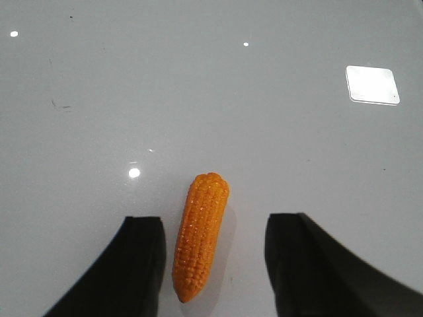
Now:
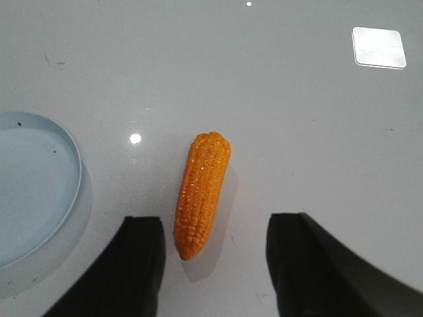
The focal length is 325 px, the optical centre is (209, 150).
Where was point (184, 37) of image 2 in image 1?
[184, 82]
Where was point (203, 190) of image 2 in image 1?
[202, 231]
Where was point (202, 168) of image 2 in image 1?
[201, 209]
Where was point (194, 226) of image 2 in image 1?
[193, 268]
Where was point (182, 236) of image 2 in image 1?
[180, 278]
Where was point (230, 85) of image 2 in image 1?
[228, 127]
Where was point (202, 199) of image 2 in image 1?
[201, 239]
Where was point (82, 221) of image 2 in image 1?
[81, 263]
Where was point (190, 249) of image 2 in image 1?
[189, 291]
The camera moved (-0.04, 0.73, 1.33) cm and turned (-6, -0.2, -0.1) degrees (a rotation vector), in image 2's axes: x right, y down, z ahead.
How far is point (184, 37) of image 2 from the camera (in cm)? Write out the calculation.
In image 1: (184, 82)
Lens distortion: small
Corrected for the turn = (184, 82) rotated by (6, 0.2, 0.1) degrees = (185, 46)
Parallax in y = 46 − 37 = 9 px, too small to triangulate
Depth by eye ≈ 48.0 cm
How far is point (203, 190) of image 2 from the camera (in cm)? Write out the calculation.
In image 1: (202, 231)
Lens distortion: small
Corrected for the turn = (202, 231) rotated by (6, 0.2, 0.1) degrees = (203, 196)
Parallax in y = 196 − 190 = 6 px, too small to triangulate
Depth by eye ≈ 32.8 cm
